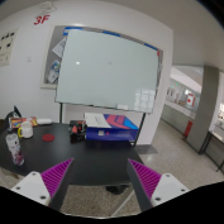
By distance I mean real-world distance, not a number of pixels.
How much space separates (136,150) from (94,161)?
1749mm

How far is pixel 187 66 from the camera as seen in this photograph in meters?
3.01

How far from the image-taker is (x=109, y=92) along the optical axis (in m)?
1.23

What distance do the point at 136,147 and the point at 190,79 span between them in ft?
12.35

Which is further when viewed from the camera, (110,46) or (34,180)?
(110,46)

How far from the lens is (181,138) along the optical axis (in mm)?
3180

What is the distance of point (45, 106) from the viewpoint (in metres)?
1.48

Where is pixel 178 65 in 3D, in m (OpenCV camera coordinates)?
(2.624, -1.826, 3.379)

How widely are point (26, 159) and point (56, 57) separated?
141.1 cm

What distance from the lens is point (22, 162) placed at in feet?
1.15

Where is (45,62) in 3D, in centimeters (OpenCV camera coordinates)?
(-94.2, -73.7, 126.5)

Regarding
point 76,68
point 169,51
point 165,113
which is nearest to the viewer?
point 76,68

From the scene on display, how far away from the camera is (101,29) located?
1.26m

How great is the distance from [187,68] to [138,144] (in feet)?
11.65

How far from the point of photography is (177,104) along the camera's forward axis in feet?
13.68

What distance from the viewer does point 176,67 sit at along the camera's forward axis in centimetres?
366.9

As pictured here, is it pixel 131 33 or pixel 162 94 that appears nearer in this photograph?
pixel 131 33

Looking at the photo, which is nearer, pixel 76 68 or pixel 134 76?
pixel 76 68

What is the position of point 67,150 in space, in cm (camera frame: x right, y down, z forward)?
(-25.9, 22.3, 58.9)

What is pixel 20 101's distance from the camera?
133.1 centimetres

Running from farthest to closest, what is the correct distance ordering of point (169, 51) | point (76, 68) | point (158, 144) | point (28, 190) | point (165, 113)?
point (165, 113)
point (158, 144)
point (169, 51)
point (76, 68)
point (28, 190)

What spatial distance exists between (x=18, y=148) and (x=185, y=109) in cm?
496.7

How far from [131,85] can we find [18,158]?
126.7 cm
